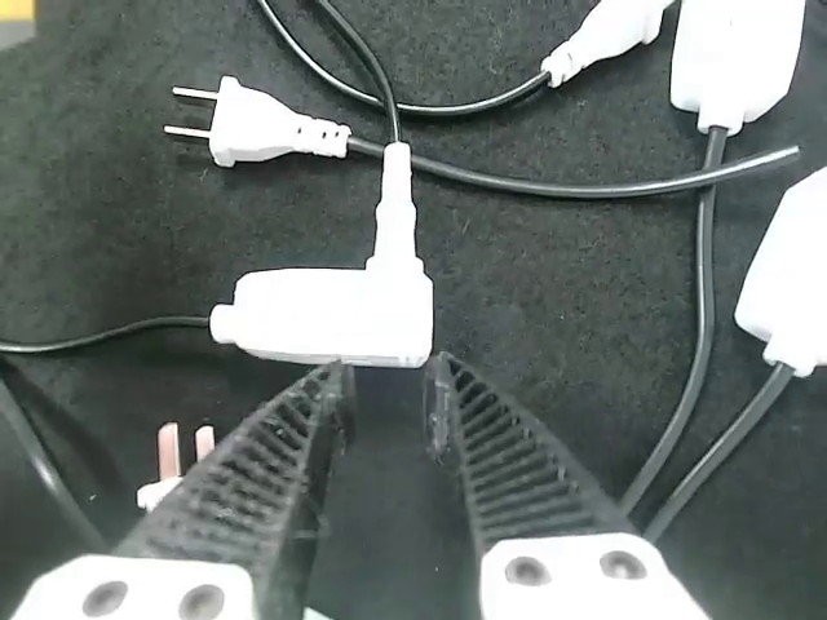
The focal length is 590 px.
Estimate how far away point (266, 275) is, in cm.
14.6
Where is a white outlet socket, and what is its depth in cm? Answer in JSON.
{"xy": [322, 317], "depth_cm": 14.1}
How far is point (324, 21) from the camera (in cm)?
18.9
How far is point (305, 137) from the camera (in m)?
0.17
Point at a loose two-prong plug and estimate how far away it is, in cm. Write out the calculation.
Pixel: (252, 125)
Endpoints: (242, 162), (271, 95)
Apparent size = √((271 - 242)² + (162 - 95)²) = 73 px
Real size ≈ 2.1 cm
Depth = focal length × real size / apparent size = 590 × 2.1 / 73 = 17.0 cm
